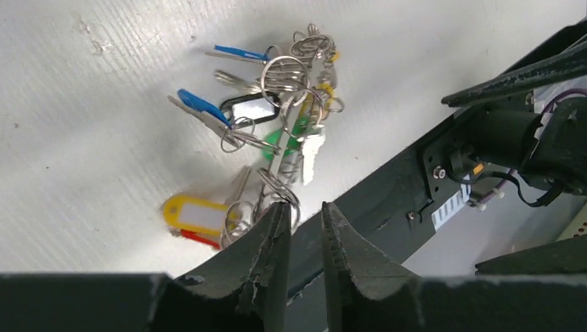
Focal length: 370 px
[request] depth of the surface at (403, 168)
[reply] ~37.6 cm.
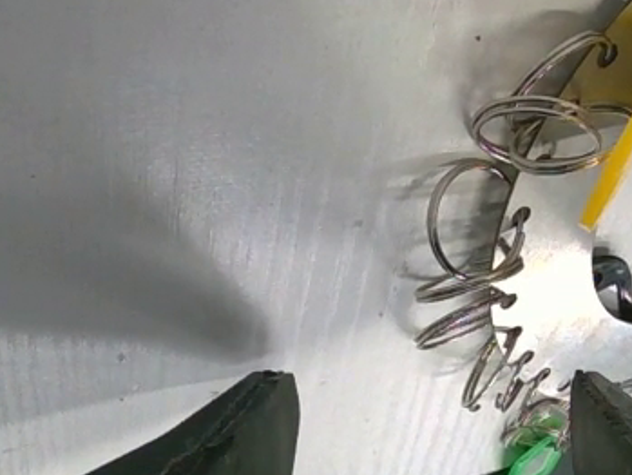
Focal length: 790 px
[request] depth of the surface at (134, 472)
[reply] ~9.5 cm.
